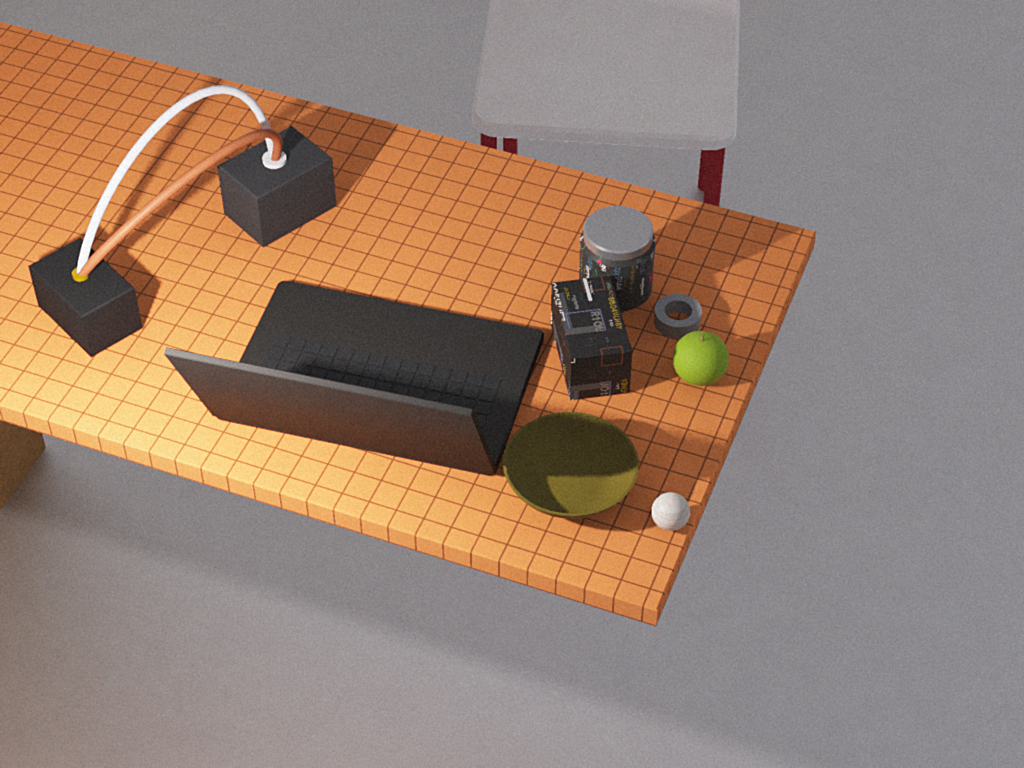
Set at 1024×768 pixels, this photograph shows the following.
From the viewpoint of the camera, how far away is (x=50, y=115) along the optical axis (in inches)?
98.73

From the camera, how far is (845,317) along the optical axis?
11.761ft

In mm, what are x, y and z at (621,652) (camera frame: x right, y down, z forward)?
(172, 422, 3088)

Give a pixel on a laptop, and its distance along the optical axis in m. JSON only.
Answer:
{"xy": [377, 360], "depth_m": 2.200}

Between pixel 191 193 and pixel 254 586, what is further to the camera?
pixel 254 586

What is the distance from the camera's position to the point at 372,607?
10.324ft

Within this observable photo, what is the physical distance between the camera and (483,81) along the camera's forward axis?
3318mm

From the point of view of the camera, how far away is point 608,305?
2180mm

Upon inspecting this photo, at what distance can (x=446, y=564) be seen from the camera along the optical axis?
3205 millimetres

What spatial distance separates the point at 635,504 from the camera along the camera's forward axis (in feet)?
6.81

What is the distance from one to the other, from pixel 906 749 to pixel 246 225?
1330 mm

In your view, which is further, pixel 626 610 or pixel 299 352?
pixel 299 352

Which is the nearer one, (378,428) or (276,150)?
(378,428)

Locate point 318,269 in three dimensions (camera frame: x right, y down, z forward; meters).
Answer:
(-0.228, -0.135, 2.317)

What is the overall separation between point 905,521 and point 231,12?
1869 millimetres

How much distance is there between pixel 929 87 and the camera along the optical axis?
4.03 m

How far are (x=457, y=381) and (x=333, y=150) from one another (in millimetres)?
437

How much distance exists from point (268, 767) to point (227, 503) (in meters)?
0.52
